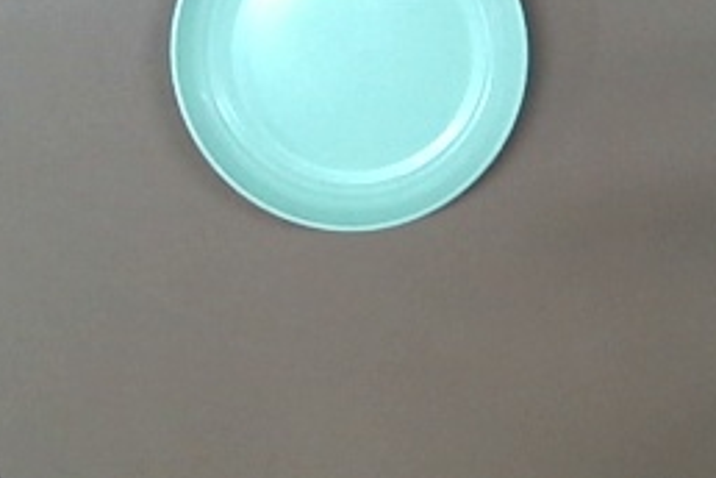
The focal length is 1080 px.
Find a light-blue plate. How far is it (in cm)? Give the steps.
Position in the image: (345, 29)
Opposite edges: (173, 52), (528, 52)
Span in pixels = 528 - 173 = 355 px
Real span ≈ 19.9 cm
Depth = focal length × real span / span in pixels = 1080 × 19.9 / 355 = 60.5 cm
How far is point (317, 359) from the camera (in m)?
0.657
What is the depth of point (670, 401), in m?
0.651
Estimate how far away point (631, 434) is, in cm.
65.6
